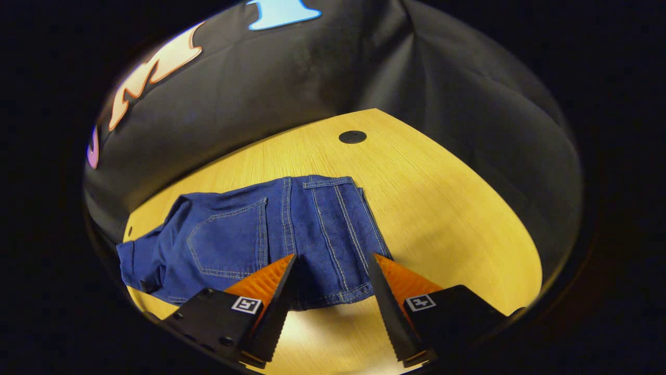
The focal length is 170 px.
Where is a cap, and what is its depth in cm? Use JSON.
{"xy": [352, 136], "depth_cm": 34.5}
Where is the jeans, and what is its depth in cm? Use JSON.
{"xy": [311, 229], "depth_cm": 18.6}
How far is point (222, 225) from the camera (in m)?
0.202
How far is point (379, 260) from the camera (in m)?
0.130
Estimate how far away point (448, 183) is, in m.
0.221
